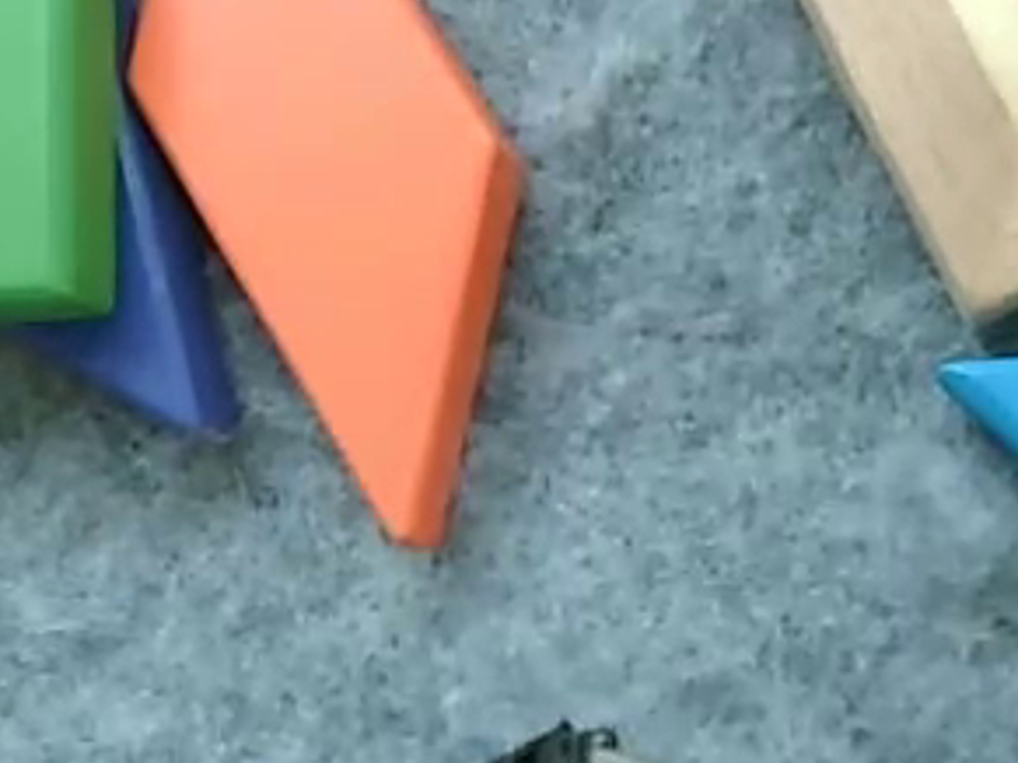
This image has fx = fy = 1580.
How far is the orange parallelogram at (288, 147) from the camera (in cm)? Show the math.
True span ≈ 2.5 cm
Edge pixels: (193, 205), (454, 49)
Apparent span = √((454 - 193)² + (205 - 49)²) = 304 px
Distance = focal length · true span / apparent span = 1580 · 2.5 / 304 = 13.0 cm
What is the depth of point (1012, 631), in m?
0.124
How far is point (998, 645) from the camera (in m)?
0.124
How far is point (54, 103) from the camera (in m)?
0.126
